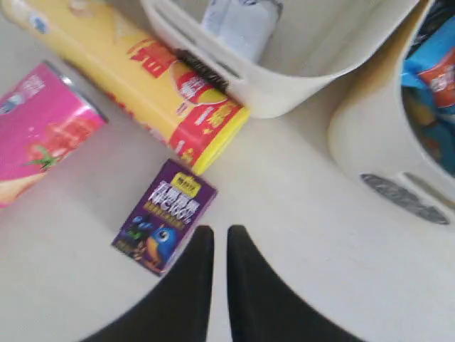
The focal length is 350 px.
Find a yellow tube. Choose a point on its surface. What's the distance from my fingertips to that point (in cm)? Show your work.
Where the fingertips would meet: pixel (224, 249), depth ≈ 12.0 cm
Yellow tube: pixel (129, 79), depth ≈ 26.5 cm
Ahead = object depth - fingertip depth = 26.5 - 12.0 = 14.5 cm
Right of the fingertips ≈ -7.3 cm
Down from the fingertips ≈ -9.0 cm
Straight-line distance = √(ahead² + right² + down²) = √(14.5² + (-7.3)² + (-9.0)²) = 18.6 cm
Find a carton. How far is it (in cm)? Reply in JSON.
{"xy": [238, 21], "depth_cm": 23.4}
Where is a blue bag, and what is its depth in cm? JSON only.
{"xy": [434, 71], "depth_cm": 24.5}
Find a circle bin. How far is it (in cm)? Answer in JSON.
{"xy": [377, 136], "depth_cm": 22.0}
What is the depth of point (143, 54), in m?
0.268
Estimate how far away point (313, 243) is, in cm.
32.4
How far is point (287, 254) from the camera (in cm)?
32.1
